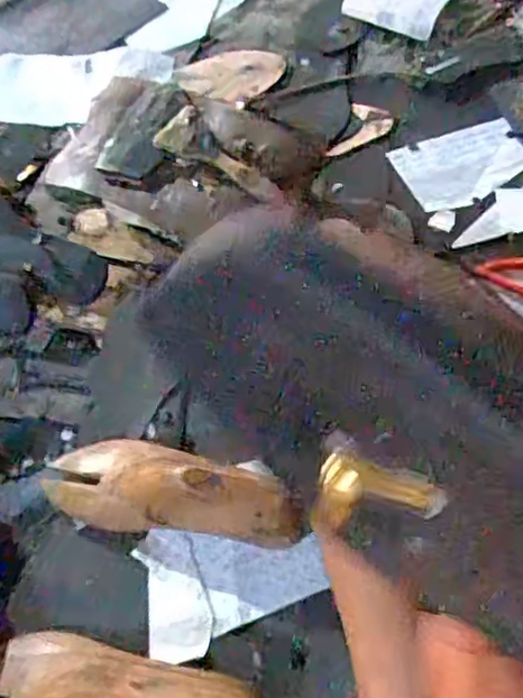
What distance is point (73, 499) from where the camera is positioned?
0.628 metres

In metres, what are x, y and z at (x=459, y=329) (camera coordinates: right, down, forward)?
(0.199, -0.020, 0.683)

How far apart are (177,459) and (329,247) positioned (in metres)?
0.271

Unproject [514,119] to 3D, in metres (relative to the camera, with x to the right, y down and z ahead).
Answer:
(0.304, -0.276, 0.797)

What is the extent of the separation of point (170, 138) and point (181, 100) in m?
0.072

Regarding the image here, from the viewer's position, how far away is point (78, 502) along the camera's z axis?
24.61 inches

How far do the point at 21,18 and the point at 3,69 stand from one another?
0.371 feet

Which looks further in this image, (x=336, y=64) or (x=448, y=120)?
(x=336, y=64)

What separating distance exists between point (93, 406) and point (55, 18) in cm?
63.8

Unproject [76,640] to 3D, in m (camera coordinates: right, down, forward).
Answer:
(-0.145, 0.229, 0.579)

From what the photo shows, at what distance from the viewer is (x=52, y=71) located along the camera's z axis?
971mm

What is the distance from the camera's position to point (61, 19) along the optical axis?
1009 mm

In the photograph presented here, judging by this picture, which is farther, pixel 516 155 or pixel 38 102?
pixel 38 102

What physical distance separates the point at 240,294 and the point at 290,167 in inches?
5.71

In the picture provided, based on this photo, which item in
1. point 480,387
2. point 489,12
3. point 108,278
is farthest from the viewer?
point 489,12

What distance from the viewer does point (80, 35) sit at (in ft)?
3.248

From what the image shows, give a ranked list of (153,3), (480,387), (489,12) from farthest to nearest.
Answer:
1. (153,3)
2. (489,12)
3. (480,387)

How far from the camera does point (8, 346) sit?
2.383 feet

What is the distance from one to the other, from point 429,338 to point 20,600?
43.9 centimetres

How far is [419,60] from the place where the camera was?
0.880 meters

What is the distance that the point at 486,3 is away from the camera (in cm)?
92.4

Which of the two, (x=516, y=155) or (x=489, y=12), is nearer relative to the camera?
(x=516, y=155)

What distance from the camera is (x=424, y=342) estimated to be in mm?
691
